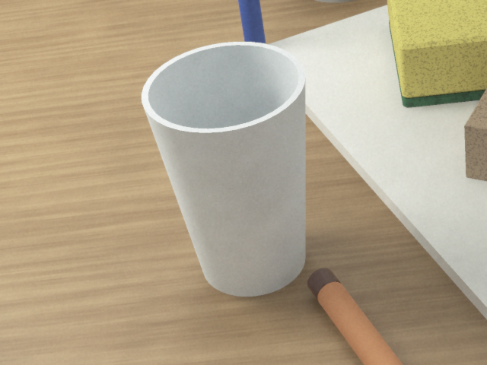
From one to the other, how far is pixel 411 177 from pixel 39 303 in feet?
0.66

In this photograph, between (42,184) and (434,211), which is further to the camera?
(42,184)

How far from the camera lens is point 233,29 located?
788 millimetres

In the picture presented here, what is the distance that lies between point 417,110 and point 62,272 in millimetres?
216

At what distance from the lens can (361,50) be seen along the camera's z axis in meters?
0.73

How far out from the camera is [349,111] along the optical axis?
0.68 meters

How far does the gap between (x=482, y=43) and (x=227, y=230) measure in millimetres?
194

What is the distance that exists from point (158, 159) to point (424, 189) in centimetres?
15.7

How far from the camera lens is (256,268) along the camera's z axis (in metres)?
0.57

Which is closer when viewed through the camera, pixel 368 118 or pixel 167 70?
pixel 167 70

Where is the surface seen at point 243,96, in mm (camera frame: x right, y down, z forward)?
(0, -41, 577)

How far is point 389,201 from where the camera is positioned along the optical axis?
614mm

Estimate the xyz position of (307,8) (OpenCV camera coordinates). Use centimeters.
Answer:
(4.3, -11.5, 79.6)

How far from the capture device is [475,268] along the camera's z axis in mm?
561

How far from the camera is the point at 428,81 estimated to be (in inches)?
26.07

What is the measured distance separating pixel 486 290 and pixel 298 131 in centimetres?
11.3

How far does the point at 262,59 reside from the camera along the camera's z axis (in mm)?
562

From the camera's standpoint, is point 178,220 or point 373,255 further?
point 178,220

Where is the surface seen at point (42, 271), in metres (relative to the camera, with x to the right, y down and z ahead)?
(-0.103, 0.046, 0.616)

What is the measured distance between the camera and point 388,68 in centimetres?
71.0

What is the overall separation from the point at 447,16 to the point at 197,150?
0.710 ft

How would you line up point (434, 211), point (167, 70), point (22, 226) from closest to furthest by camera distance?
point (167, 70) → point (434, 211) → point (22, 226)

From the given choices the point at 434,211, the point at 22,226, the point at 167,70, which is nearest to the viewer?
the point at 167,70
